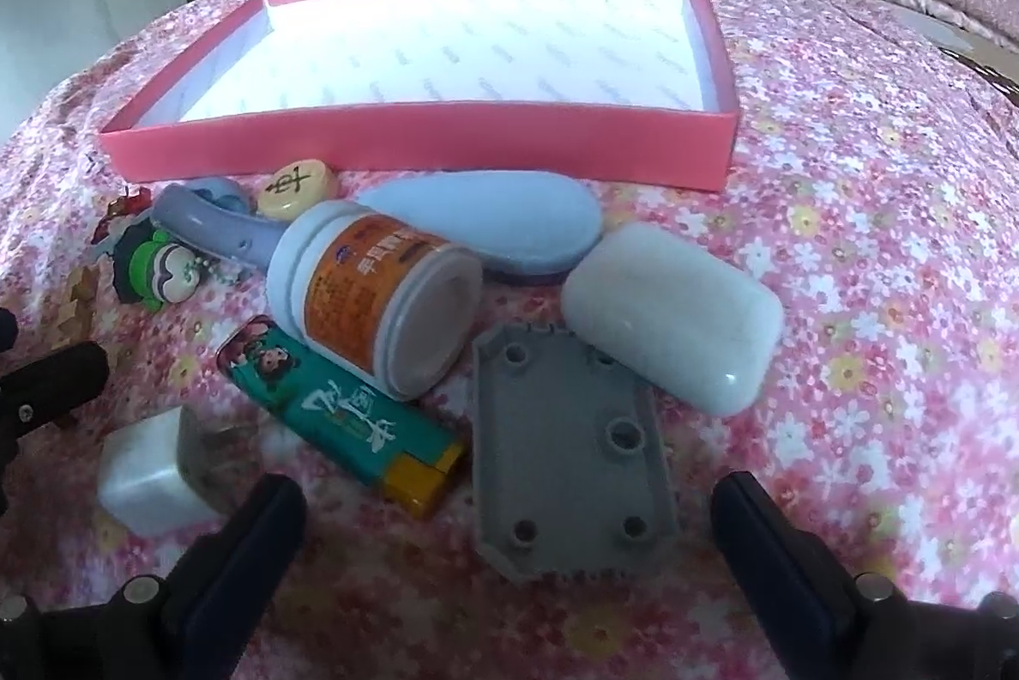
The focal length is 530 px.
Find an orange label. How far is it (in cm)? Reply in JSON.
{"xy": [354, 282], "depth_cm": 11.2}
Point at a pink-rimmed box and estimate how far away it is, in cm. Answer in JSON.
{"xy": [459, 64], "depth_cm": 23.0}
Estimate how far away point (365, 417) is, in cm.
12.3
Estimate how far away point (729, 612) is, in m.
0.099
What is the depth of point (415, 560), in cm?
11.1
